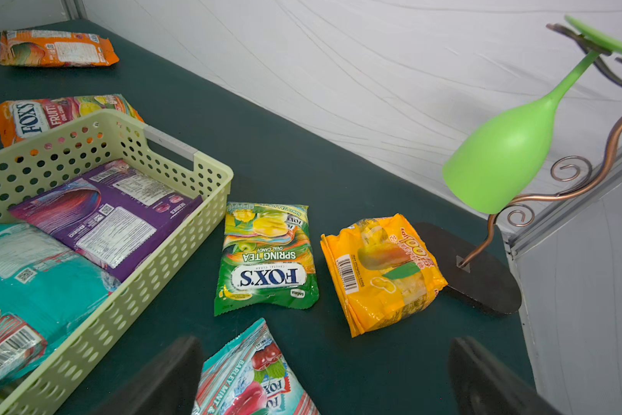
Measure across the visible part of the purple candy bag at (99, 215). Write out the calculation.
True span: about 13.7 cm
Opposite edges: (77, 252), (129, 166)
Apparent span = sqrt((129 - 77)^2 + (252 - 166)^2) = 100 px
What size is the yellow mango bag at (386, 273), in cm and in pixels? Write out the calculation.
True span: about 15.0 cm
Opposite edges: (368, 219), (402, 318)
Apparent span = sqrt((402 - 368)^2 + (318 - 219)^2) = 105 px
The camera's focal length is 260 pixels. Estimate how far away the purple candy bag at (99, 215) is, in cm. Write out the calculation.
Depth = focal length * true span / apparent span = 260 * 13.7 / 100 = 35.6 cm
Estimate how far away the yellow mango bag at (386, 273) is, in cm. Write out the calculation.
Depth = focal length * true span / apparent span = 260 * 15.0 / 105 = 37.1 cm
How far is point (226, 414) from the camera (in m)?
0.248
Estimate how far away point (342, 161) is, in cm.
61.2
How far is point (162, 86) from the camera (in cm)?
58.7
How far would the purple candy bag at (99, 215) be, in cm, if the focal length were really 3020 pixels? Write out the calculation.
Depth = focal length * true span / apparent span = 3020 * 13.7 / 100 = 413.7 cm
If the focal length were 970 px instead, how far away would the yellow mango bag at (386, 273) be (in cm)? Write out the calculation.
Depth = focal length * true span / apparent span = 970 * 15.0 / 105 = 138.6 cm
